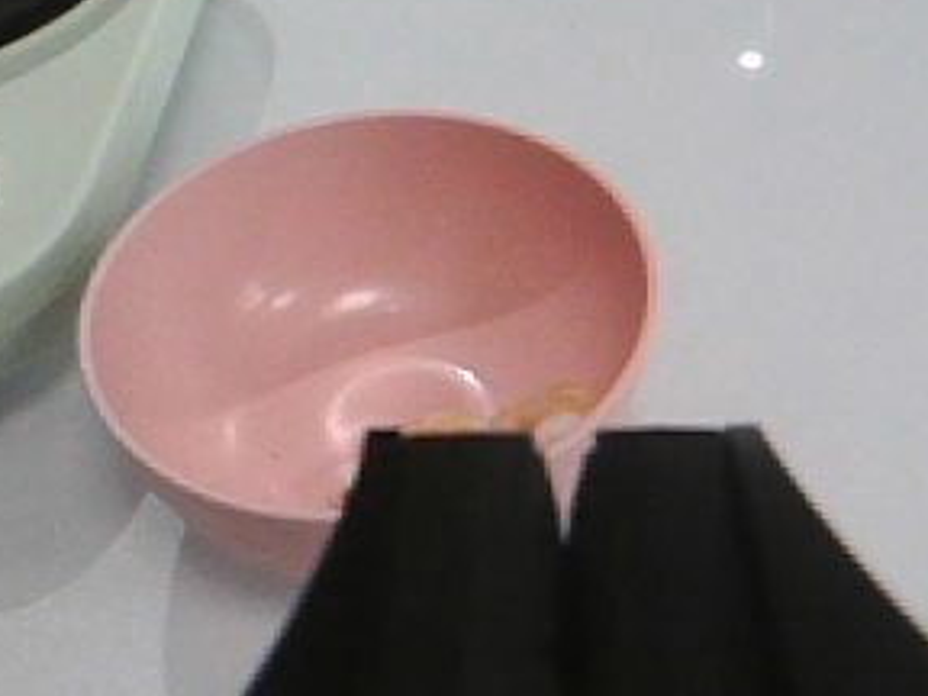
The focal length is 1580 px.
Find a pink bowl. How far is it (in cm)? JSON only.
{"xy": [356, 272], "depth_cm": 42.0}
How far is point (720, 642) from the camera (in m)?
0.092
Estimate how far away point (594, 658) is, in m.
0.092
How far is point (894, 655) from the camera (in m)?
0.085
